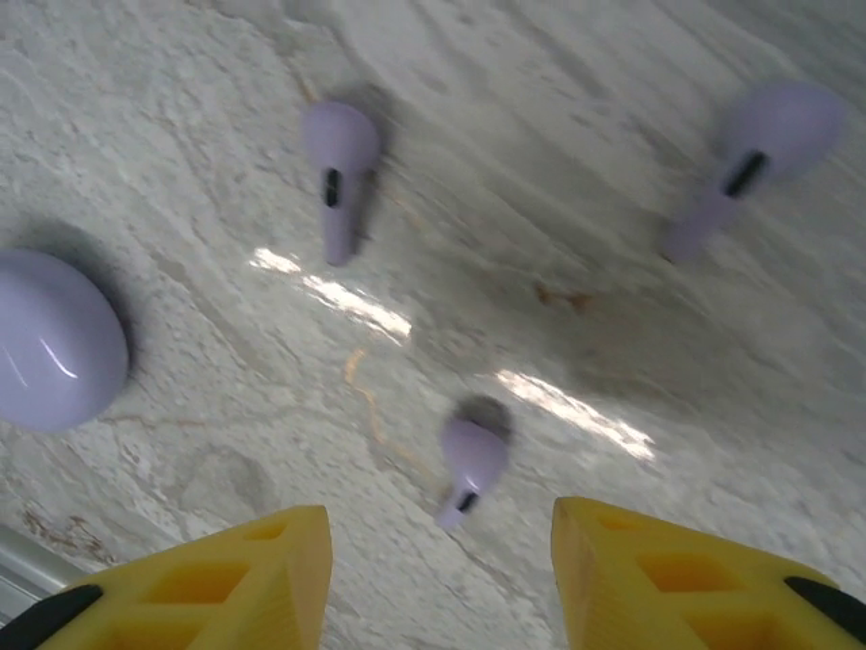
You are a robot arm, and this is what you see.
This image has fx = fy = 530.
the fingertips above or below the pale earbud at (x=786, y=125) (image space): below
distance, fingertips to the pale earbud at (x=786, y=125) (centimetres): 8.7
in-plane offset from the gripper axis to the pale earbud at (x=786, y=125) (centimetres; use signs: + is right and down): [5.4, -6.5]
